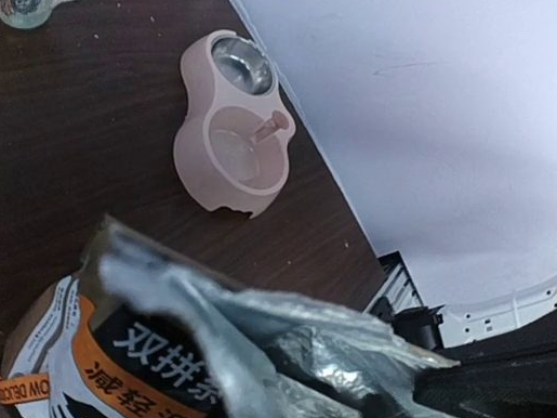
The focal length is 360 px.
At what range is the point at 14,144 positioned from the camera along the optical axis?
302 mm

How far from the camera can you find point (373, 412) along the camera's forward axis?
0.254 feet

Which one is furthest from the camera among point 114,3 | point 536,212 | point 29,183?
point 536,212

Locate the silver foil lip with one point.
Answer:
(268, 331)

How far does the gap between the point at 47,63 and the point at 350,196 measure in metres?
0.577

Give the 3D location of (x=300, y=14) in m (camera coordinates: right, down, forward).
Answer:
(0.038, -0.382, 0.644)

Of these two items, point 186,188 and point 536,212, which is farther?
point 536,212

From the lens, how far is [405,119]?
602mm

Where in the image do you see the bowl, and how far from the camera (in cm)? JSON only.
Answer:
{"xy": [236, 127], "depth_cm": 50.1}

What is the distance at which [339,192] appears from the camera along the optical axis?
0.655 metres

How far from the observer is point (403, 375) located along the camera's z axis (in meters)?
0.095

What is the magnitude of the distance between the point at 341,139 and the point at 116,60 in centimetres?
43.1

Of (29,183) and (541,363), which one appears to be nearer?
(541,363)

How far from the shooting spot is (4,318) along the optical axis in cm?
24.5

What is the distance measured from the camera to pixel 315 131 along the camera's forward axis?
0.713 meters

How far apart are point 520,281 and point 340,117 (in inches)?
18.31

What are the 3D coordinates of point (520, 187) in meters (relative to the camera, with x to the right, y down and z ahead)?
(0.405, -0.039, 0.515)

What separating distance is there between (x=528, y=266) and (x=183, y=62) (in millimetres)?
676

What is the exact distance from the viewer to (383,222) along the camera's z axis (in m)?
0.691
